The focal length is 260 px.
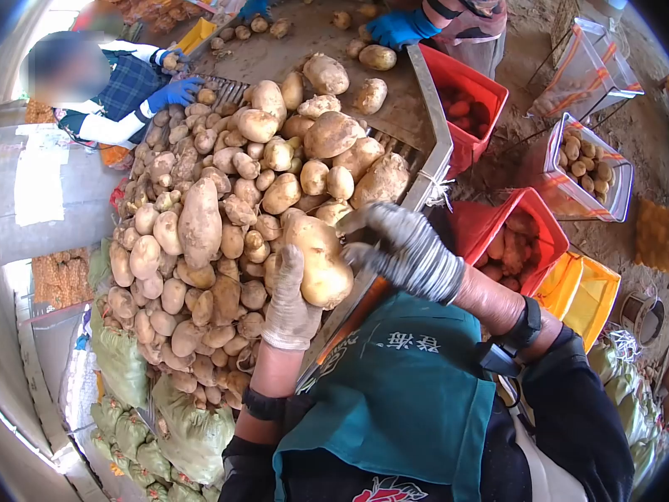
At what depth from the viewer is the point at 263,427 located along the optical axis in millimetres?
267

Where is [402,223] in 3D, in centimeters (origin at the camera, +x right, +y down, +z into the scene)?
(6.5, -2.7, 24.0)

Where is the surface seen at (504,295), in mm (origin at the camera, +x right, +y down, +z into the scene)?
(190, 48, 238)

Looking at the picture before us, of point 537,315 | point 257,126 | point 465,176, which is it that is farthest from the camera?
point 465,176

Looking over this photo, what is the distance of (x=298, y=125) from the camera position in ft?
1.524

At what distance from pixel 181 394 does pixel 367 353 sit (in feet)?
2.252

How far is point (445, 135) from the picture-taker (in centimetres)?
37.4

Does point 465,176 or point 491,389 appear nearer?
point 491,389

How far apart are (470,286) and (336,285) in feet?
0.474

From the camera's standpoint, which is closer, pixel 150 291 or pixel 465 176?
pixel 150 291

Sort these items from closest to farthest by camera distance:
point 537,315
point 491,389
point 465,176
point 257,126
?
point 491,389
point 537,315
point 257,126
point 465,176

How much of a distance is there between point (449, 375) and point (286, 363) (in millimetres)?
191

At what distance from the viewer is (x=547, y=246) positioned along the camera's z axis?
1.855 ft

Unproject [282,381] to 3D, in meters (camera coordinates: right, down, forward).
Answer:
(-0.065, 0.163, 0.288)

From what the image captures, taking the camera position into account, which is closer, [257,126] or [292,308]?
[292,308]

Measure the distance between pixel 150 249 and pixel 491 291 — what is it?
53.7 cm

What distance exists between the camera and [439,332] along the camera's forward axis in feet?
1.048

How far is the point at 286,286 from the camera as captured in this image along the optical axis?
264 millimetres

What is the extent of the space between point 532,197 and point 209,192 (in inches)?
26.55

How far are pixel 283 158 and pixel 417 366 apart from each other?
1.273 feet

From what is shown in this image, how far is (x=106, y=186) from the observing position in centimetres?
160.9

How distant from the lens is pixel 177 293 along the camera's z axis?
47.5 cm

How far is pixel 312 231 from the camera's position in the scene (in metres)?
0.284
